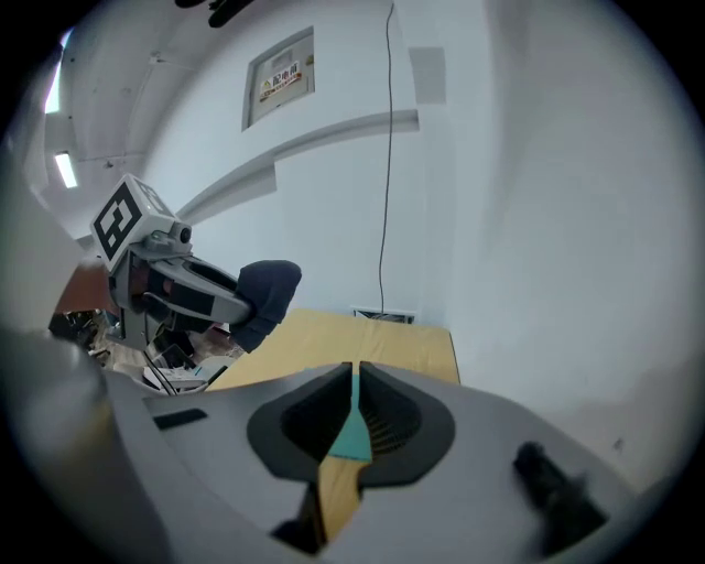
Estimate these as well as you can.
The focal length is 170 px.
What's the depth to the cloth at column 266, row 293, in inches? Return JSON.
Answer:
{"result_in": 6}
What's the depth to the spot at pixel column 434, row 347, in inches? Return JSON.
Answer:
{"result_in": 18}
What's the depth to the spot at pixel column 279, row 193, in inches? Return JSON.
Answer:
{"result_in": 29}
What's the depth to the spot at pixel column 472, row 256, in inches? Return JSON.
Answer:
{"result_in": 15}
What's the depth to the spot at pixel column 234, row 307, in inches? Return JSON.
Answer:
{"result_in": 5}
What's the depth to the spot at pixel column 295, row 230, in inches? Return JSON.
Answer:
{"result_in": 31}
